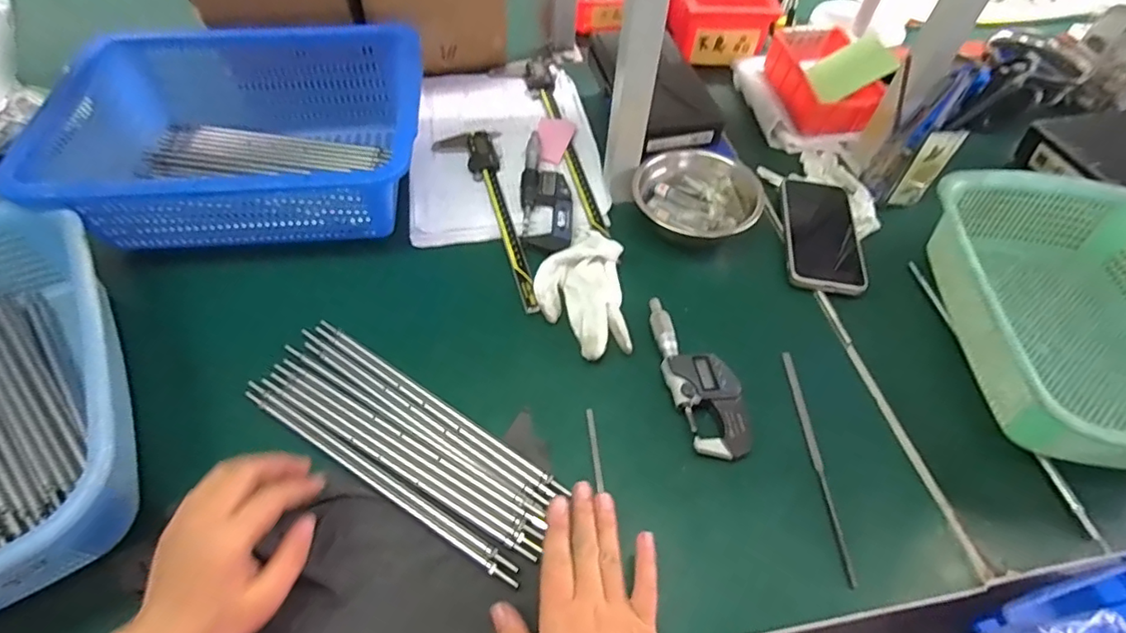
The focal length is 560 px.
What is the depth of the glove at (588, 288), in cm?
54.5
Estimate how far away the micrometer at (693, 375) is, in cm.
49.0
